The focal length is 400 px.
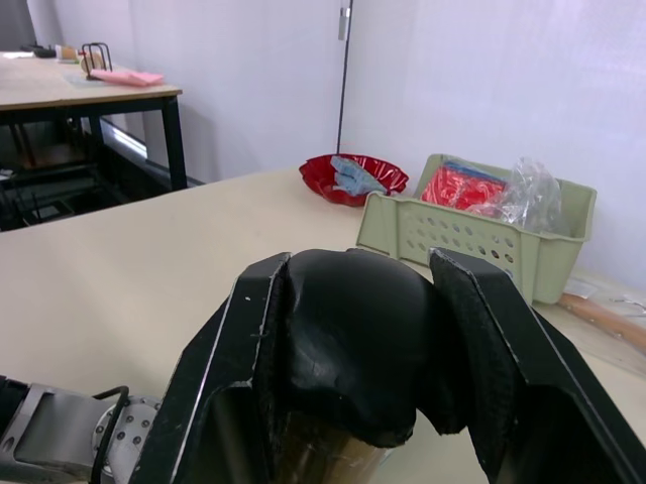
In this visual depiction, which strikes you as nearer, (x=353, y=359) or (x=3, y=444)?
(x=353, y=359)

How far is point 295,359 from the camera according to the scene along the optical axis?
0.069 m

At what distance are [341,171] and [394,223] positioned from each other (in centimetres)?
30.2

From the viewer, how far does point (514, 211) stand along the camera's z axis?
0.572 meters

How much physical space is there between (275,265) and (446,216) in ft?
1.716

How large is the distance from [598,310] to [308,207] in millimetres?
508

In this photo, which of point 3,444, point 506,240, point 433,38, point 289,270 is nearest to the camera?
point 289,270

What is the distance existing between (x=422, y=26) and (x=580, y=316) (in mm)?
666

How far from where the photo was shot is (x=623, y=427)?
2.10 inches

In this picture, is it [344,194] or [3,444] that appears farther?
[344,194]

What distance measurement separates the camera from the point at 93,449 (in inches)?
10.66

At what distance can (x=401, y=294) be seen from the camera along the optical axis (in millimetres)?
79

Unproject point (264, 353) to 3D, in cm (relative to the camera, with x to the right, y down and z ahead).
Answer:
(-1.0, 1.9, 6.4)

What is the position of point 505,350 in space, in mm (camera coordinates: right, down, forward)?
(28, 17, 60)

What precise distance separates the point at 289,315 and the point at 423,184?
2.433 feet

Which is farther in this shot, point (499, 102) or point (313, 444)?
point (499, 102)

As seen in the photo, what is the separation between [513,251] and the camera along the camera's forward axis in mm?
535

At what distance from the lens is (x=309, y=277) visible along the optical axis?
80 millimetres

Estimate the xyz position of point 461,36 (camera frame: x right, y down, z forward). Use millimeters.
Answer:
(280, -409, 802)

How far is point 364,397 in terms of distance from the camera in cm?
6.4

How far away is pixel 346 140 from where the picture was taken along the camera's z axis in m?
1.099

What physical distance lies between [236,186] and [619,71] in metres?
0.728

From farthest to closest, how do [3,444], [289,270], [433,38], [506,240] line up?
[433,38], [506,240], [3,444], [289,270]
